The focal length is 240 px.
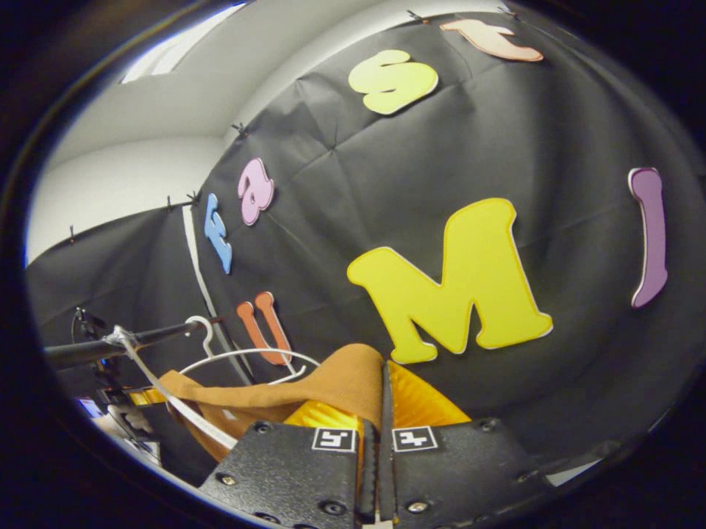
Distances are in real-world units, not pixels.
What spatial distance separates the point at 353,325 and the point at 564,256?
1.499 ft

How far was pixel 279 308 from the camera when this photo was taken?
68.7 cm

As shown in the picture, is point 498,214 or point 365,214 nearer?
point 498,214

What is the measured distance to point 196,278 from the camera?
98.0 cm

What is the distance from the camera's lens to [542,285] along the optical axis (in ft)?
0.951

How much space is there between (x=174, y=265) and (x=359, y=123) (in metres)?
1.071

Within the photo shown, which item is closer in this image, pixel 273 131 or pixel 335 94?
pixel 335 94

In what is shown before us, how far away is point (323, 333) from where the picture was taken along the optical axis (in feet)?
1.912

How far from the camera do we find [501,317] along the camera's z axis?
0.331m

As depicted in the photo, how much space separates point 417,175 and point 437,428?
1.427 feet

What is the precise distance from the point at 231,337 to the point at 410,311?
36.35 inches

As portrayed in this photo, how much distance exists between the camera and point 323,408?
9.1cm

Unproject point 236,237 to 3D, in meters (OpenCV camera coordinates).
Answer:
(-0.438, -0.114, 0.806)

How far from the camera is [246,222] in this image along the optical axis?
2.466 ft

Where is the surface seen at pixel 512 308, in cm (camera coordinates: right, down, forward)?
(26.2, 8.3, 31.9)

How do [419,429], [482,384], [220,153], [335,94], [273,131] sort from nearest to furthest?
[419,429]
[482,384]
[335,94]
[273,131]
[220,153]

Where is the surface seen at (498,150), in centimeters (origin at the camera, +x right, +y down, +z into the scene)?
(24.1, -22.3, 30.2)

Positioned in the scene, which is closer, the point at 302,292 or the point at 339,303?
the point at 339,303

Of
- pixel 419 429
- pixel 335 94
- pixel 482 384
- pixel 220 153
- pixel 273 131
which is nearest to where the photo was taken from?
pixel 419 429

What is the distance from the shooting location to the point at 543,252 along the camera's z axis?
28.3cm

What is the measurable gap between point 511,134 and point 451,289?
33.6cm

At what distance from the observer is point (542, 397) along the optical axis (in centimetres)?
28.5

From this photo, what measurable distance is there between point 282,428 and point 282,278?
621mm
